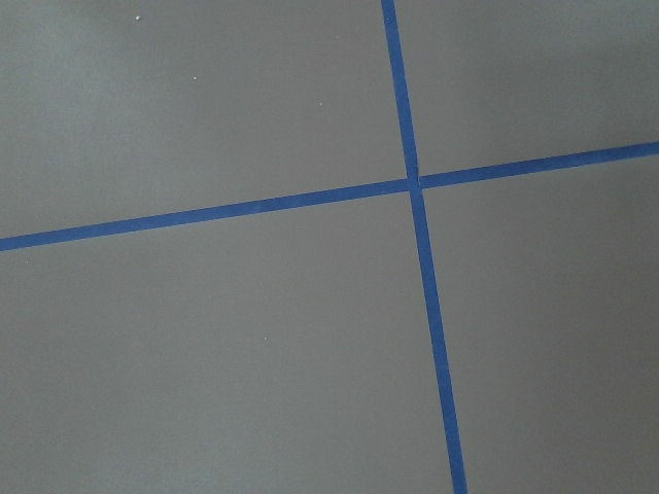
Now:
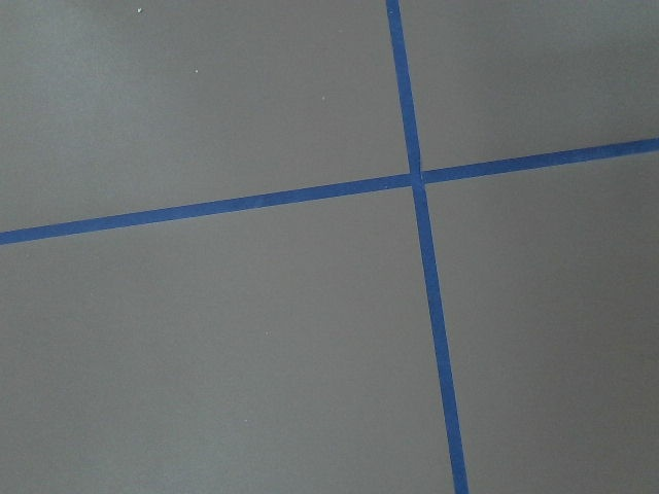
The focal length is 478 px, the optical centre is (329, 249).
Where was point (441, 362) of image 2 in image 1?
[439, 367]
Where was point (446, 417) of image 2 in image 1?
[445, 421]
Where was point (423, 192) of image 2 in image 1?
[421, 198]
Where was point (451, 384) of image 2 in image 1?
[450, 388]
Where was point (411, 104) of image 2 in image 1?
[408, 110]
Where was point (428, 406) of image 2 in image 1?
[427, 410]
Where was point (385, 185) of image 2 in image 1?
[383, 190]
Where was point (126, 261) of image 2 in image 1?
[124, 267]
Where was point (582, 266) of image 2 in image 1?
[579, 269]
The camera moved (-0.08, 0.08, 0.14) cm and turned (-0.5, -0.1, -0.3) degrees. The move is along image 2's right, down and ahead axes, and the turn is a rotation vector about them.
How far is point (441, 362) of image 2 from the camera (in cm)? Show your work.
Match in image 1: (439, 367)
Lens distortion: small
With the camera's turn undone = (439, 367) rotated by (0.5, 0.1, 0.3) degrees = (439, 363)
Shift in x = 439 − 441 = -2 px, too small to triangulate
Depth by eye ≈ 36.5 cm
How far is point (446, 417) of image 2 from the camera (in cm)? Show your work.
Match in image 1: (445, 421)
Lens distortion: small
With the camera's turn undone = (445, 421) rotated by (0.5, 0.1, 0.3) degrees = (445, 417)
Shift in x = 445 − 446 = -1 px, too small to triangulate
Depth by eye ≈ 36.3 cm
